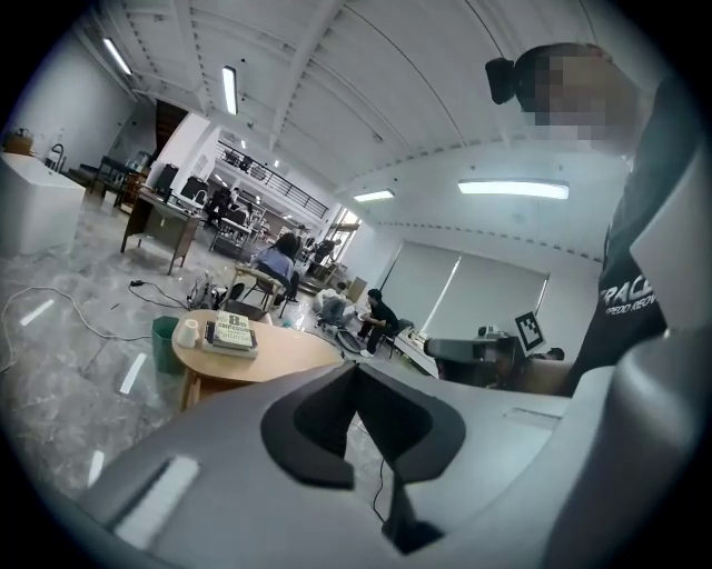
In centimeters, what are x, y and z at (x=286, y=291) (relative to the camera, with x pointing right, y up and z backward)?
(-83.6, -11.7, -196.4)

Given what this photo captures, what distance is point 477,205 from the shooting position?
2.179 m

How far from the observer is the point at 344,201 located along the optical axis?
14.491 feet

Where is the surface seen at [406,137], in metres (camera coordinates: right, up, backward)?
(0.665, 1.876, -1.720)

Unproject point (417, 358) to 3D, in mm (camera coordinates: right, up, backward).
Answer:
(1234, -1508, -3035)

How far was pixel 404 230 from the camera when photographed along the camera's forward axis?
4524 millimetres

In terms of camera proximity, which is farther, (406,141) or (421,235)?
(421,235)

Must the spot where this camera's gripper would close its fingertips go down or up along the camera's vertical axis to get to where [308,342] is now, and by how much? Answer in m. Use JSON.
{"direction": "down", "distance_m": 0.382}

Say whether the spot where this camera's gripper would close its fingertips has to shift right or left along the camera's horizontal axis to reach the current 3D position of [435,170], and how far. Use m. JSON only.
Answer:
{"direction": "right", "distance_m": 1.149}

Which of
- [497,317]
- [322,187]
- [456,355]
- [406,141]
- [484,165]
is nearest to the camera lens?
[456,355]

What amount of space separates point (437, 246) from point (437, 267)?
509 mm

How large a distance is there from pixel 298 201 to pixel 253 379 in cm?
539.5

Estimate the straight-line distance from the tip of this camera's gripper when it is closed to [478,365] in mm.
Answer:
203

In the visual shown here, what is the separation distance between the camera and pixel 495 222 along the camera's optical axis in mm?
2282

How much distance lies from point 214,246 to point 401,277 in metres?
4.642

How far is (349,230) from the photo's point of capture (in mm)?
5219

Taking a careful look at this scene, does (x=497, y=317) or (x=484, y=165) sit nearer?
(x=484, y=165)

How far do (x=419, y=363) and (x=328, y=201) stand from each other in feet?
17.378

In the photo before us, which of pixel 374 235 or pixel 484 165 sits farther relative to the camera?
pixel 374 235

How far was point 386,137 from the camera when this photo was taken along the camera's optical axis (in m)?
1.875

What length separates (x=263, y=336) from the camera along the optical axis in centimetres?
90.5

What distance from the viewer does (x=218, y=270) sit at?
2.447 m

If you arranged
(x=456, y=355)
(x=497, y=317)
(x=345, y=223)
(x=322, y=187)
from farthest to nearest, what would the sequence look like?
(x=345, y=223) → (x=322, y=187) → (x=497, y=317) → (x=456, y=355)

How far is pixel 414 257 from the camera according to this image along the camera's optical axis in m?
4.249

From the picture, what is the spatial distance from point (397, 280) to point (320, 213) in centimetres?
325.5

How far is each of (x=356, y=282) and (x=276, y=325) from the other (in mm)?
3422

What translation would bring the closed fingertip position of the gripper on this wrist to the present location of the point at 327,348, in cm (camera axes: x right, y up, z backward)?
(-21.4, -44.5, -109.3)
